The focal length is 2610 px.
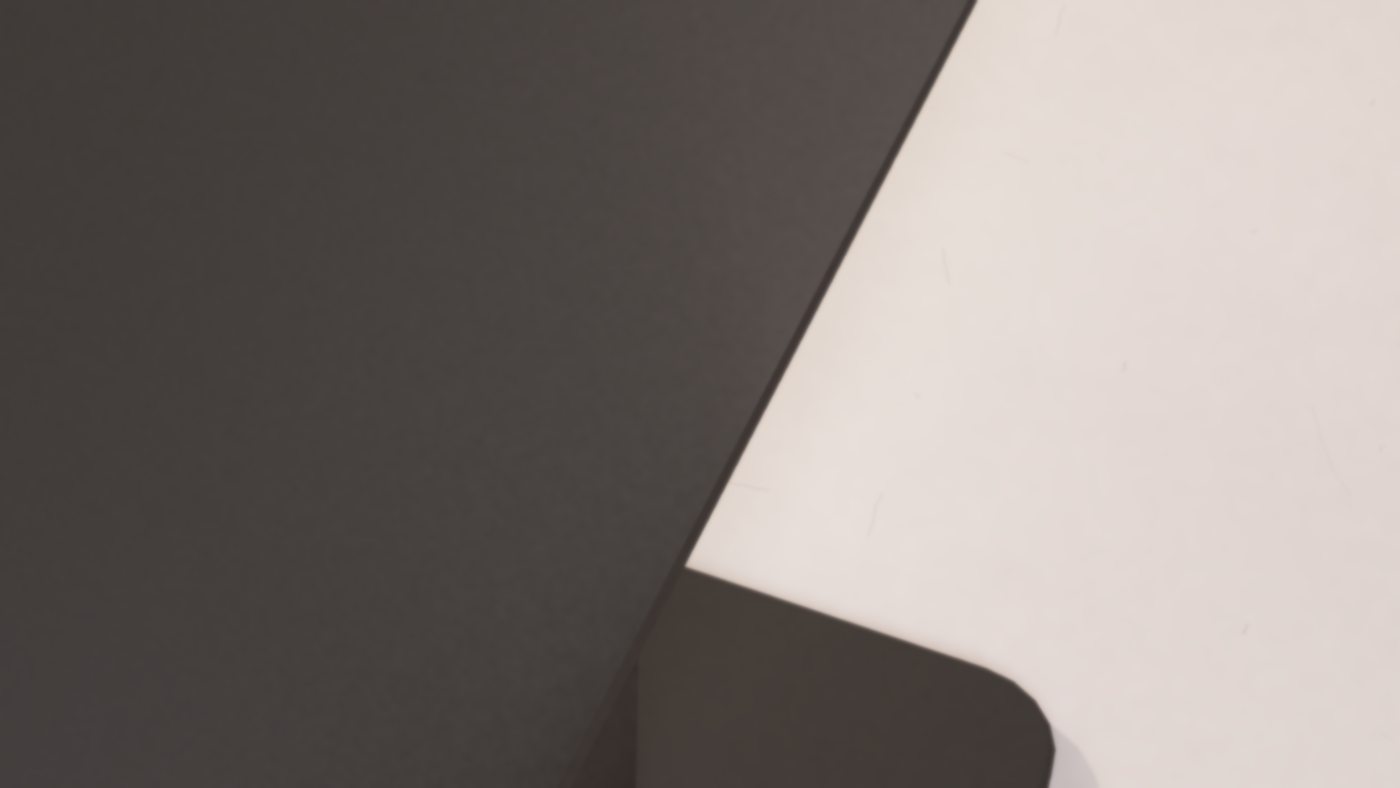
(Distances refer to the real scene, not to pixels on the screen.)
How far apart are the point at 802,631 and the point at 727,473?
0.399 feet

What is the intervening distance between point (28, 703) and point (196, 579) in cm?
3.6

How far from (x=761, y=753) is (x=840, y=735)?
0.069 ft

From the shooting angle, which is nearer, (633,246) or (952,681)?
(633,246)

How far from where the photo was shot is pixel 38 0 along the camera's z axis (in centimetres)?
23.6

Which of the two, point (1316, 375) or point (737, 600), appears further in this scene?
point (1316, 375)

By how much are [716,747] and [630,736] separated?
0.191ft

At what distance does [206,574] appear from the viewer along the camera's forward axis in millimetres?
313

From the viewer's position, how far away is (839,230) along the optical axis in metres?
0.608

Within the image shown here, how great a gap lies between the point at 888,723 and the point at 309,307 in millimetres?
375

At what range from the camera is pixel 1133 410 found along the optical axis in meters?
0.755

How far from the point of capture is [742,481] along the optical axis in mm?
733

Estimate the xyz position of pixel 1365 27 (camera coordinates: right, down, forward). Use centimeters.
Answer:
(22.2, -12.2, 87.2)

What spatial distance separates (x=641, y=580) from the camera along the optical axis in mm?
527

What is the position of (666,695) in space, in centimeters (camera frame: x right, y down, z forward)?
(-0.9, 7.8, 67.2)

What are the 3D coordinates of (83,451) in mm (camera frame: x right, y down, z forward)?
(-64, 6, 272)

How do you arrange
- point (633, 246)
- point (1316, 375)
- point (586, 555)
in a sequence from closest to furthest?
point (633, 246) < point (586, 555) < point (1316, 375)

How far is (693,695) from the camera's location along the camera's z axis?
0.672 meters

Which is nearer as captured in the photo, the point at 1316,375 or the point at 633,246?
the point at 633,246

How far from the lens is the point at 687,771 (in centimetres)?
65.6

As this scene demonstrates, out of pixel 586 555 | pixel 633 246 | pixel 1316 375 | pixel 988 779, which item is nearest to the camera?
pixel 633 246

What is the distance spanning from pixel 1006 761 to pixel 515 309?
305 millimetres

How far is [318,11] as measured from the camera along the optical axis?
29.4 cm
